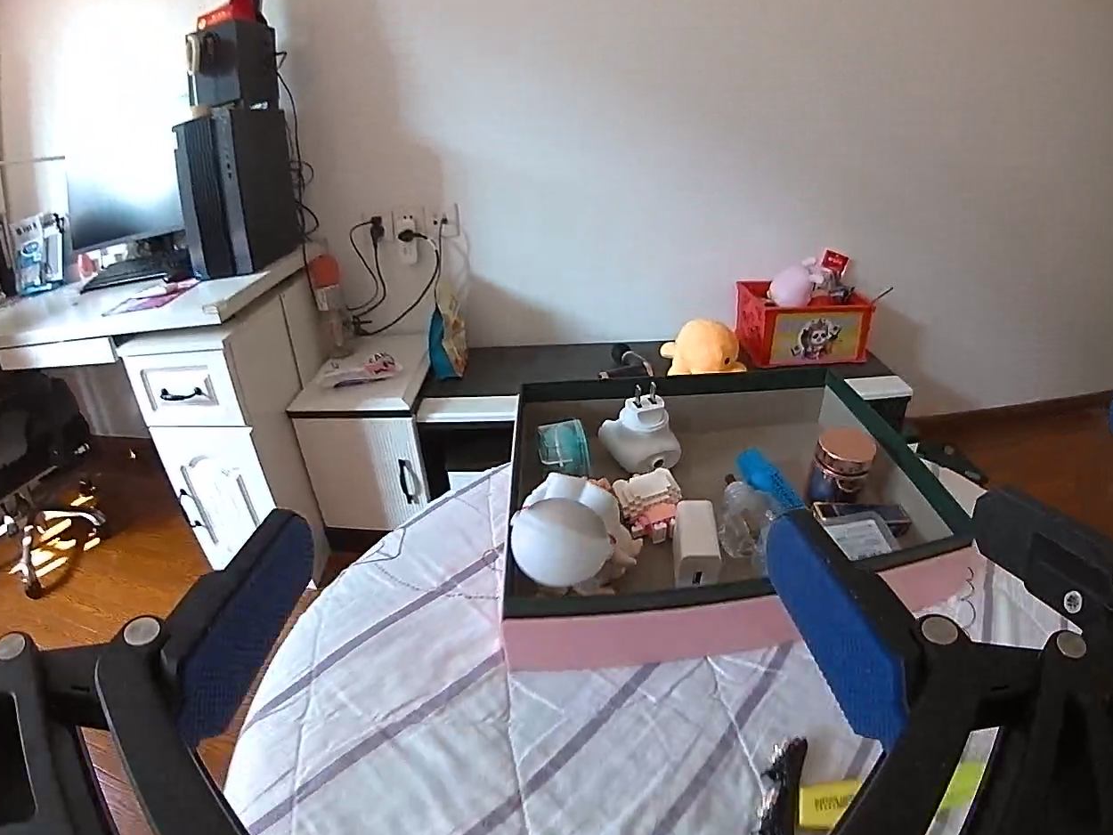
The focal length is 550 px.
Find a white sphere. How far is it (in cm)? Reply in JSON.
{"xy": [560, 542], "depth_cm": 24.6}
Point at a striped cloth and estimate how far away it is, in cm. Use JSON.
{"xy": [412, 780], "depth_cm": 19.6}
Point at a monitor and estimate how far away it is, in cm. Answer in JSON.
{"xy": [120, 197], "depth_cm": 117.8}
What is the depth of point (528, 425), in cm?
44.1
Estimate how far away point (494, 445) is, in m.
1.226
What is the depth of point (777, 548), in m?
0.101
